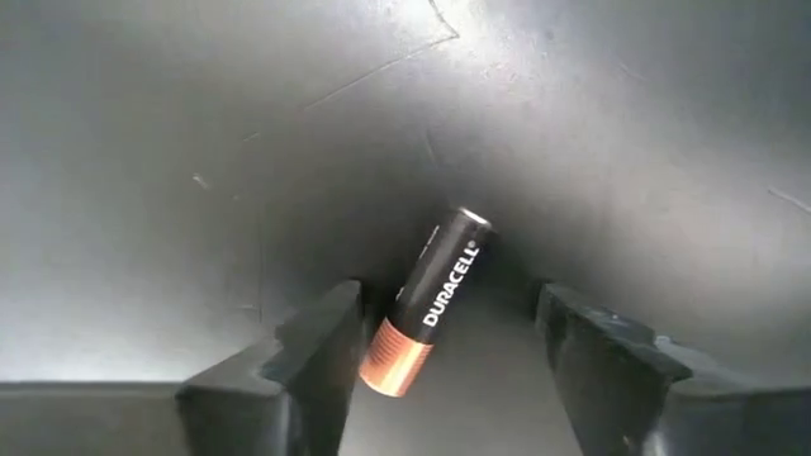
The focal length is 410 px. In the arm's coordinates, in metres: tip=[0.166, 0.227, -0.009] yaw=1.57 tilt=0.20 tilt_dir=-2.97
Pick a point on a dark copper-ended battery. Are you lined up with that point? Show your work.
Dark copper-ended battery: at (428, 304)
Going straight down, the gripper lands at: (449, 300)
Gap right in the image: about -0.006 m
Gap up in the image: about 0.000 m
Image right, in the arm's axes = (cos(yaw), sin(yaw)) = (cos(1.57), sin(1.57)) = (0.001, 1.000)
Image up, in the arm's axes = (-sin(yaw), cos(yaw)) = (-1.000, 0.001)
Move = gap right * image right + gap up * image up = -0.006 * (0.001, 1.000) + 0.000 * (-1.000, 0.001) = (0.000, -0.006) m
New position = tip + move = (0.166, 0.227) + (0.000, -0.006) = (0.166, 0.221) m
Distance to move = sqrt(0.000^2 + (-0.006)^2) = 0.006 m
Lined up (within 0.02 m)? 0.006 < 0.02, so yes
